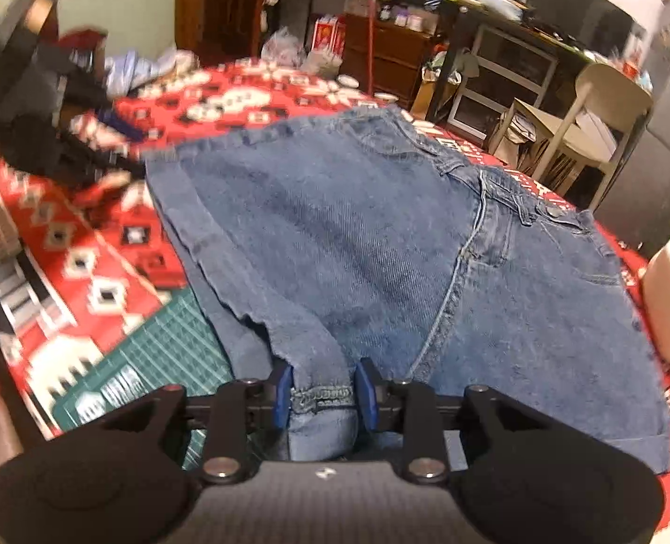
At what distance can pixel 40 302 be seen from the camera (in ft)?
0.616

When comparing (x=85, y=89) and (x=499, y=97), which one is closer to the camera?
(x=85, y=89)

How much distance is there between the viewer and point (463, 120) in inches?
71.51

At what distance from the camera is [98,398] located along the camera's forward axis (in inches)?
6.41

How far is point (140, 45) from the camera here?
1.276m

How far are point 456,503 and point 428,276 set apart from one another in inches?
8.73

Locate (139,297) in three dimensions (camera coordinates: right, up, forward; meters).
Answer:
(-0.135, -0.017, 0.215)

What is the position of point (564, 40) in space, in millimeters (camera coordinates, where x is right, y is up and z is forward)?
(1255, 1262, 1270)

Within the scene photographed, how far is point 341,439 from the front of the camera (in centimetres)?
15.0

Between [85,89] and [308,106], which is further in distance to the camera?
[308,106]

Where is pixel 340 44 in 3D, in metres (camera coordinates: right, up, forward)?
(0.042, 1.369, 1.782)

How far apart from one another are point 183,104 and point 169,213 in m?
0.255

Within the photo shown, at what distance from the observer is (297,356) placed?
6.65 inches

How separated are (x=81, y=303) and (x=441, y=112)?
1920mm

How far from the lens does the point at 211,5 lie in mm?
2134

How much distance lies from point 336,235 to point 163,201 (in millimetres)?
150

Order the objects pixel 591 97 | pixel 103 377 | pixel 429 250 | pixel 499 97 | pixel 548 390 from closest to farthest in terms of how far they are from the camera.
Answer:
pixel 103 377, pixel 548 390, pixel 429 250, pixel 591 97, pixel 499 97

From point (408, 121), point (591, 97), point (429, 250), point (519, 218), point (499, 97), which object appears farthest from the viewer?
point (499, 97)

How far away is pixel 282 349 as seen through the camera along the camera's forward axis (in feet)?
0.562

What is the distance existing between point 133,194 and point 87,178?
2.71 inches

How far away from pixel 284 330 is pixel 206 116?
1.137 ft

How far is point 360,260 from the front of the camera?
0.260 m

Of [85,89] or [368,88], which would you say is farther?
[368,88]
